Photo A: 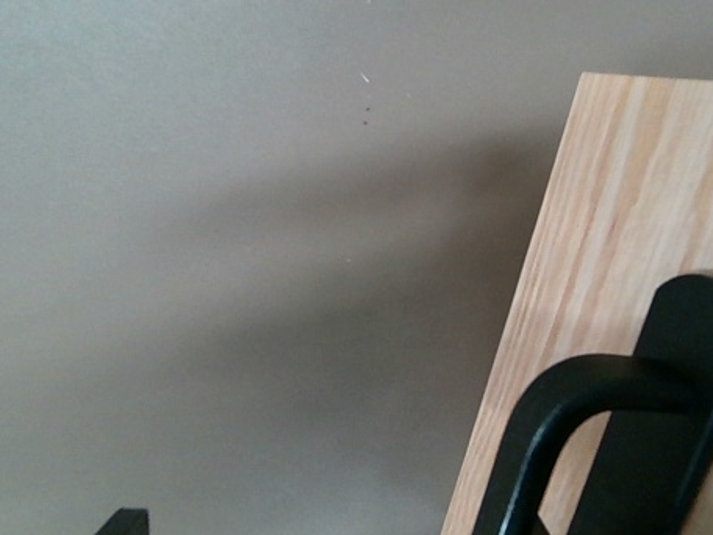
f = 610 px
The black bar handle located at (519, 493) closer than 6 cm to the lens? no
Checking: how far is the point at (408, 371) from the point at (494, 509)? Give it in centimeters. 27.3
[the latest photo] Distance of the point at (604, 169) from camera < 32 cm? yes
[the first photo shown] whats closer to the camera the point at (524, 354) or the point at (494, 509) point at (494, 509)
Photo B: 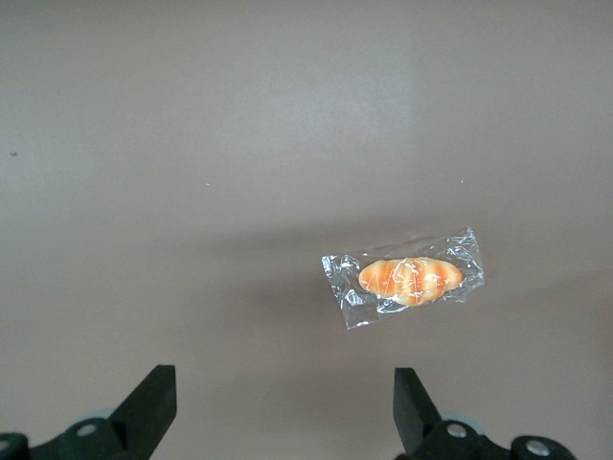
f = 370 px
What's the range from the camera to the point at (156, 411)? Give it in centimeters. 13.0
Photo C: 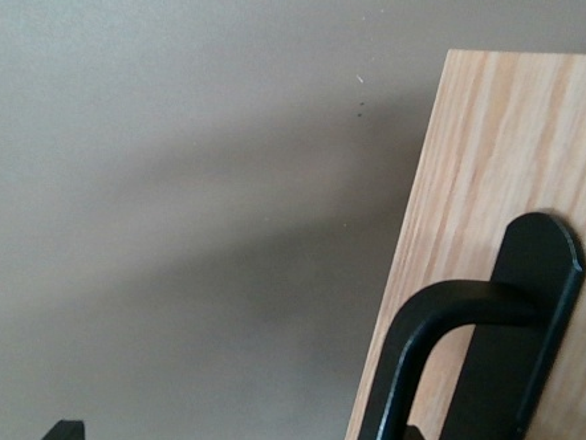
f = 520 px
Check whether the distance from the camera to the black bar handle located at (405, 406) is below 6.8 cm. no
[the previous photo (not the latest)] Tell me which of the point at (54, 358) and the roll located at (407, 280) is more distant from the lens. point at (54, 358)
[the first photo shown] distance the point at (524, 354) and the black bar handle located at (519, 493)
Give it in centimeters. 7.3
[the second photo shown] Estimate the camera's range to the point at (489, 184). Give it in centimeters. 48.5
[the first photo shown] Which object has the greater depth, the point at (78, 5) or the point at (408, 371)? point at (408, 371)
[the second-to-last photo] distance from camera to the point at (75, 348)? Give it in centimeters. 54.3
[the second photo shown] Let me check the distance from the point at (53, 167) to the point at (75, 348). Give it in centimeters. 26.2
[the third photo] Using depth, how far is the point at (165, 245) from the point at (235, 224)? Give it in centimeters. 5.3
